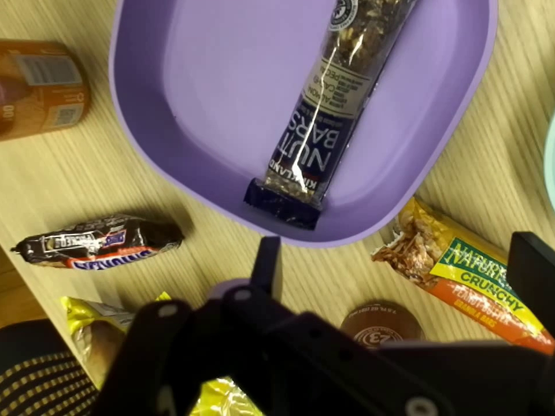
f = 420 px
Estimate the camera's range to the dark blue nut bar at pixel [324, 116]. Answer in cm. Answer in a sentence. Answer: The depth is 21.5 cm.
The can at pixel [383, 323] and the surface at [515, 381]: which is further from the camera? Answer in a sentence. Answer: The can at pixel [383, 323] is deeper.
Can you tell me whether the surface at [475, 107] or the surface at [343, 197] is closer to the camera? Answer in a sentence. Answer: That's the surface at [475, 107].
